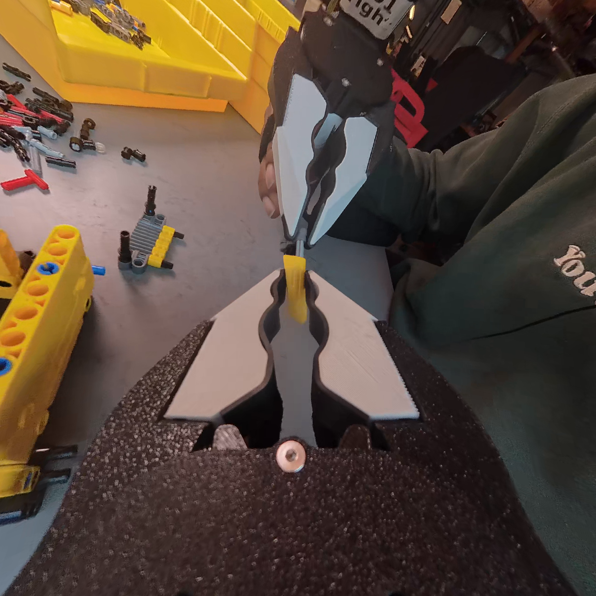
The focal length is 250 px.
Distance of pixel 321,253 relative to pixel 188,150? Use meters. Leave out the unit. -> 0.181
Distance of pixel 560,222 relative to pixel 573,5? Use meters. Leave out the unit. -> 6.850
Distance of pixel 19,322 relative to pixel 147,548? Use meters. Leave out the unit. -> 0.071
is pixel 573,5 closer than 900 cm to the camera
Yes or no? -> yes
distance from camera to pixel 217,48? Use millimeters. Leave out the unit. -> 315
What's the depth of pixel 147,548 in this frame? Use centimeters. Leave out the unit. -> 4.0
